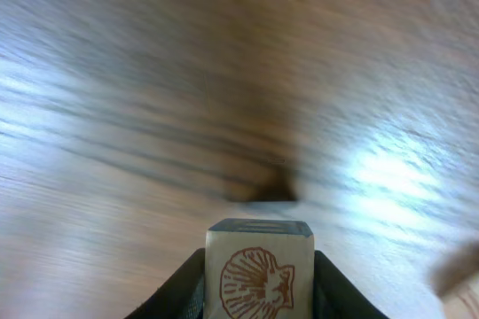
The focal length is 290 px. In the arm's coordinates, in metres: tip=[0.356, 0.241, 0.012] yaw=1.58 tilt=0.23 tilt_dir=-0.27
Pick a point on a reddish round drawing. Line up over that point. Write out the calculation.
Reddish round drawing: at (256, 282)
Where the gripper would land: (260, 216)
Error right in the picture: about 0.001 m
Error up in the picture: about 0.011 m, ignoring height (the point only appears below the landing spot because of the viewpoint)
Picture right, in the arm's axes = (cos(yaw), sin(yaw)) = (cos(1.58), sin(1.58)) = (-0.009, 1.000)
Picture up, in the arm's axes = (-sin(yaw), cos(yaw)) = (-1.000, -0.009)
Move = error right * picture right + error up * picture up = 0.001 * (-0.009, 1.000) + 0.011 * (-1.000, -0.009) = (-0.011, 0.001) m
Target = tip + move = (0.356, 0.241) + (-0.011, 0.001) = (0.345, 0.242) m
Distance to move = sqrt((-0.011)^2 + 0.001^2) = 0.011 m
Already lined up (within 0.02 m)? 0.011 < 0.02, so yes
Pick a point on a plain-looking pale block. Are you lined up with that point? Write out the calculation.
Plain-looking pale block: at (261, 251)
Where the gripper would land: (260, 216)
Error right in the picture: about 0.002 m
Error up in the picture: about 0.018 m, ignoring height (the point only appears below the landing spot because of the viewpoint)
Picture right, in the arm's axes = (cos(yaw), sin(yaw)) = (cos(1.58), sin(1.58)) = (-0.009, 1.000)
Picture up, in the arm's axes = (-sin(yaw), cos(yaw)) = (-1.000, -0.009)
Move = error right * picture right + error up * picture up = 0.002 * (-0.009, 1.000) + 0.018 * (-1.000, -0.009) = (-0.018, 0.002) m
Target = tip + move = (0.356, 0.241) + (-0.018, 0.002) = (0.338, 0.243) m
Distance to move = sqrt((-0.018)^2 + 0.002^2) = 0.018 m
Lined up (within 0.02 m)? 0.018 < 0.02, so yes
